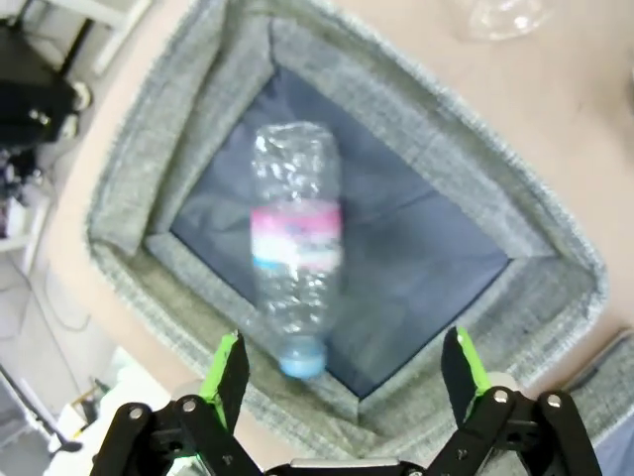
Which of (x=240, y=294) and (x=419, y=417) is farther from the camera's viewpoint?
(x=240, y=294)

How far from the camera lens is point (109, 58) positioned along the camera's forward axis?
3.858 feet

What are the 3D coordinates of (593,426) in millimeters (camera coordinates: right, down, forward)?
(196, 125, 177)

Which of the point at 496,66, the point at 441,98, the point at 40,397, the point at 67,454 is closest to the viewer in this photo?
the point at 441,98

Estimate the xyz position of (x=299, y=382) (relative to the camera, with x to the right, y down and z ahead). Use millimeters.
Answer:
(-12, 106, 274)

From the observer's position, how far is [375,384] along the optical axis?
26.8 cm

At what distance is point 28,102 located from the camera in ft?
3.063

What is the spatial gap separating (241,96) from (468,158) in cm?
16.1

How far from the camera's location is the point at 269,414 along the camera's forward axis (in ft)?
0.747

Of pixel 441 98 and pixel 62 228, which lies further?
pixel 62 228

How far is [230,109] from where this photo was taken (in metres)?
0.244

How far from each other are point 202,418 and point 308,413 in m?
0.177

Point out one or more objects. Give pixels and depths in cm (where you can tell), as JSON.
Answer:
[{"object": "basket", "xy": [466, 139]}, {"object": "pink-label bottle", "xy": [295, 249], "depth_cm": 20.7}]

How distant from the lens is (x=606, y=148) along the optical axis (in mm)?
202

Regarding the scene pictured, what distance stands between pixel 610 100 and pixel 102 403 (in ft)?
2.167

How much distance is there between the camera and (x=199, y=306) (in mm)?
276

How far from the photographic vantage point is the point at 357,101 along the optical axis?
22.4cm

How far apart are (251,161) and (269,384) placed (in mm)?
164
